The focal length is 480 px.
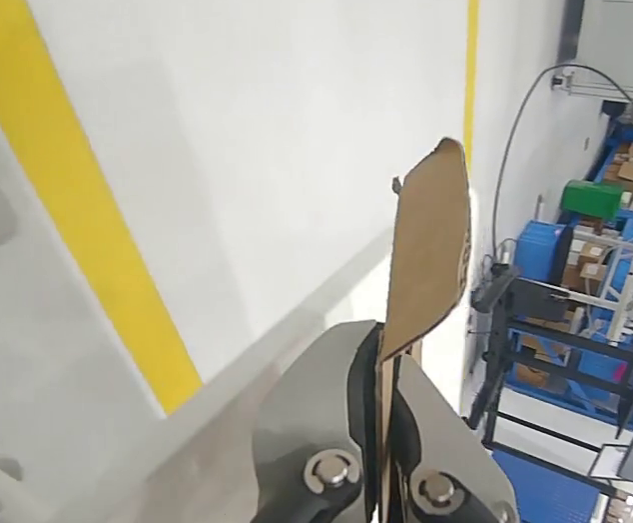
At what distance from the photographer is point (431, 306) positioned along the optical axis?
0.106 metres

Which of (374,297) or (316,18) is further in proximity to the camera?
(316,18)

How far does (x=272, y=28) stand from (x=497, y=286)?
177.1cm

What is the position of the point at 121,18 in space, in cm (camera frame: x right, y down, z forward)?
(-26.8, -33.2, 77.1)

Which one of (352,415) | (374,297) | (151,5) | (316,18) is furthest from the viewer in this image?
(316,18)

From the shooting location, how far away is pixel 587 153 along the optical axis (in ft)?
14.813

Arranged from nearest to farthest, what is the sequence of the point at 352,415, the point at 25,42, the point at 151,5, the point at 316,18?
1. the point at 352,415
2. the point at 25,42
3. the point at 151,5
4. the point at 316,18

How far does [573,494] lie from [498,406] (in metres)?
0.951

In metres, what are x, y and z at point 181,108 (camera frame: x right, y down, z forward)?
(-0.217, -0.244, 0.877)

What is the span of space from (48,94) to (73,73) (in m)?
0.048

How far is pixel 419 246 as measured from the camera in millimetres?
118

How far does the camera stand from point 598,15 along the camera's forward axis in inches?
101.62

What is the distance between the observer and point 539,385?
127.62 inches

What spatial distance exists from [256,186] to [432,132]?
845 millimetres

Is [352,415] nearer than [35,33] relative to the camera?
Yes

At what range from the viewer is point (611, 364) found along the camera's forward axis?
2564mm

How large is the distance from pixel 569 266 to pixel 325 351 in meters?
3.766

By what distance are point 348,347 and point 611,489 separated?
402.1cm

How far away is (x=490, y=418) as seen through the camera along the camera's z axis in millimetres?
3681

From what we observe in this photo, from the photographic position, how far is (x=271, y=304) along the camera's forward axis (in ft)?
3.835

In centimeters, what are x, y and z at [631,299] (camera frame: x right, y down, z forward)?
(174.5, 17.8, 244.5)

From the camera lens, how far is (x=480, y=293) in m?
2.313

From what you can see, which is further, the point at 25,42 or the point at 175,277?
the point at 175,277
